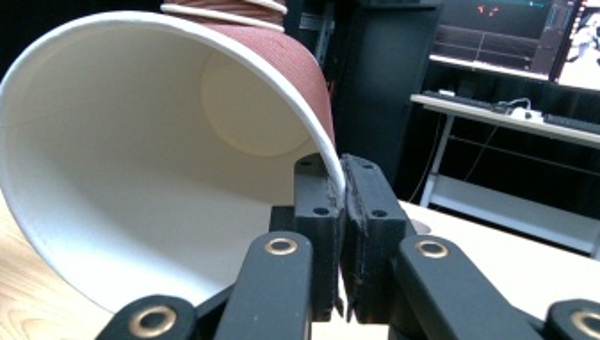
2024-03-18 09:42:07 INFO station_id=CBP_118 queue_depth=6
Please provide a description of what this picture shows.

A black robotic gripper is pinching the rim of a tipped cup with a white interior and a reddish-brown exterior, with a desk and screens in the background.

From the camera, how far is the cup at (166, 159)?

18 cm

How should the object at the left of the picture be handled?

It should be held by its rim with light pressure so that its thin wall is not crushed.

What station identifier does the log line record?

The recorded station identifier is CBP_118.

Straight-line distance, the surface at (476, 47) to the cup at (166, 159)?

179 cm

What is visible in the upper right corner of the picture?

There are display screens in the upper right corner.

